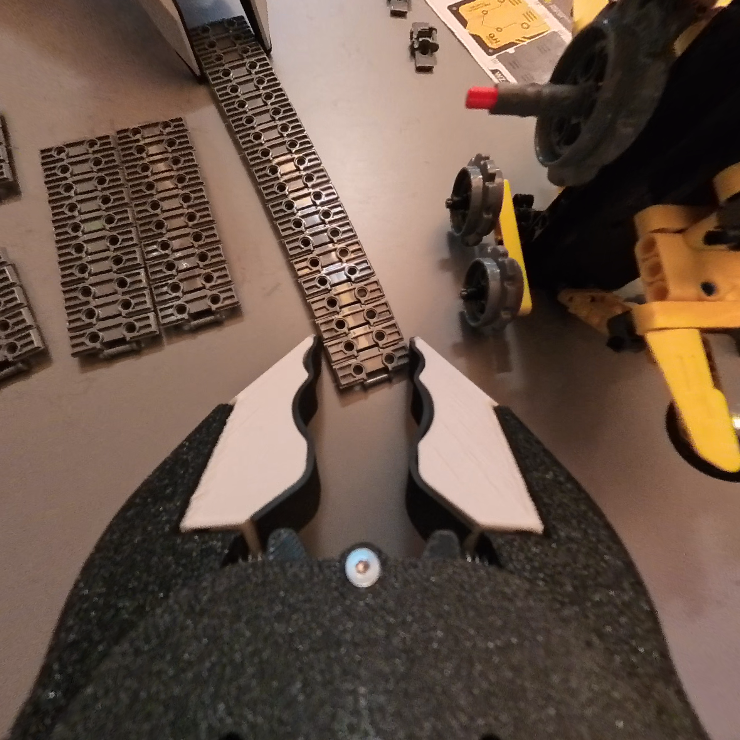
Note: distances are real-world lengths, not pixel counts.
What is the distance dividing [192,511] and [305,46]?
0.894ft

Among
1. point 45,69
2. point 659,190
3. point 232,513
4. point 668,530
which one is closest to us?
point 232,513

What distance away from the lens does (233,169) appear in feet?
0.578

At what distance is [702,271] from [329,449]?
14.5 cm

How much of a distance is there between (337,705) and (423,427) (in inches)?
2.73

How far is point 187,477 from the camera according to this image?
0.071m

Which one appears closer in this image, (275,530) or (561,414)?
(275,530)

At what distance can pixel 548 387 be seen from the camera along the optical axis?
15.8cm

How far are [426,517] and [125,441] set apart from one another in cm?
14.1

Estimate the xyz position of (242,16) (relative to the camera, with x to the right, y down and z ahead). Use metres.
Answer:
(-0.080, -0.223, 0.196)

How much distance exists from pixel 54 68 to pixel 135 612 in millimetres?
296

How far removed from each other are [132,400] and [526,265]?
0.660 feet

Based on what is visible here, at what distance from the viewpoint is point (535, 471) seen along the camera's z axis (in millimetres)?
73

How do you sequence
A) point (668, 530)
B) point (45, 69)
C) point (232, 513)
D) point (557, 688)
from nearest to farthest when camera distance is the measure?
point (557, 688) → point (232, 513) → point (668, 530) → point (45, 69)

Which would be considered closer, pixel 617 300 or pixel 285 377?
pixel 285 377

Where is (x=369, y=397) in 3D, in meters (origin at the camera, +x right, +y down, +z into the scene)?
(0.000, 0.014, 0.152)

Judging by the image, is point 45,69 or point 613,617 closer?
point 613,617

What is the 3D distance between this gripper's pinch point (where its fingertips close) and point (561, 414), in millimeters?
103

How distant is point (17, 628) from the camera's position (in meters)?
0.123

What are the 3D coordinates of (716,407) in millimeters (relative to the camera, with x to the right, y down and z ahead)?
(93, 10, 84)

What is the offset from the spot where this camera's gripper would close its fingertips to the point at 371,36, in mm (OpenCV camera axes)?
(1, -205, 52)

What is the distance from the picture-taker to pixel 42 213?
0.163 m

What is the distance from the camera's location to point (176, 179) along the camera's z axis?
16.5 cm

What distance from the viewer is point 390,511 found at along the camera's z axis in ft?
0.461

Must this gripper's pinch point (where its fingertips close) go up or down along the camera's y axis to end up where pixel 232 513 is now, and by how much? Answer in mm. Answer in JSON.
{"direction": "down", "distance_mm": 44}

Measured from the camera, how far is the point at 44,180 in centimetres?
16.0

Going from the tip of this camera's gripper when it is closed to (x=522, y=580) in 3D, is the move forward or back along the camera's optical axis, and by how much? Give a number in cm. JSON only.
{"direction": "back", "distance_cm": 10.2}
